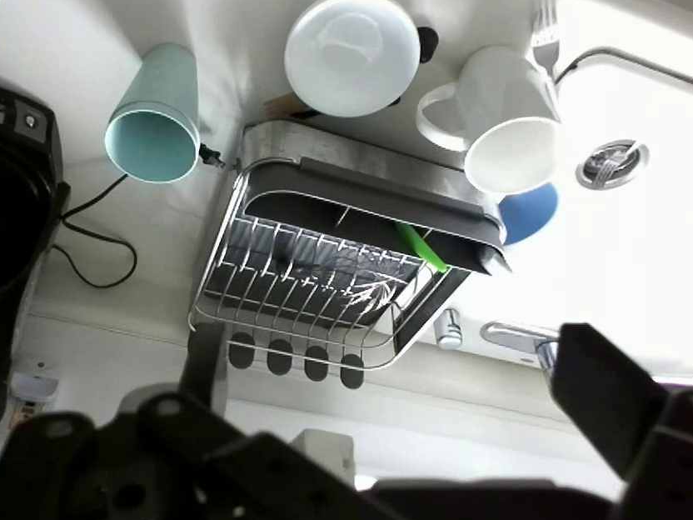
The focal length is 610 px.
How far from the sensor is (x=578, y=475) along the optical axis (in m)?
1.075

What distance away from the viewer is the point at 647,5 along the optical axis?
65.8 cm

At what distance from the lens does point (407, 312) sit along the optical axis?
35.24 inches

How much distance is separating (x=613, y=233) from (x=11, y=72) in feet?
2.611

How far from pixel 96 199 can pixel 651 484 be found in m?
0.768

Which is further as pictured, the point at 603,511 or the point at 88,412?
the point at 88,412

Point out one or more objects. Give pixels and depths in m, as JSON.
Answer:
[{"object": "dish rack", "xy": [273, 304], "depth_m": 0.917}]

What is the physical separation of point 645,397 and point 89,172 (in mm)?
754

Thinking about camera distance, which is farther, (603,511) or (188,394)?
(188,394)

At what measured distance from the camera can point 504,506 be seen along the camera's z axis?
0.094 m

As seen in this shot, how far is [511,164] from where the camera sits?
0.612 m

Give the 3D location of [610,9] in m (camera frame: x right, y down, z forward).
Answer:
(0.260, -0.249, 0.650)

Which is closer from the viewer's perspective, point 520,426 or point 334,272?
point 334,272

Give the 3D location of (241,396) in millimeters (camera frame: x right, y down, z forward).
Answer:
(-159, 205, 903)

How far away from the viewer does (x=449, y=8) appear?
0.641m

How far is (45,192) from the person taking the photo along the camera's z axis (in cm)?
71.7

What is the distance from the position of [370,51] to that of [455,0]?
95 mm

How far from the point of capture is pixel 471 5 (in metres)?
0.639
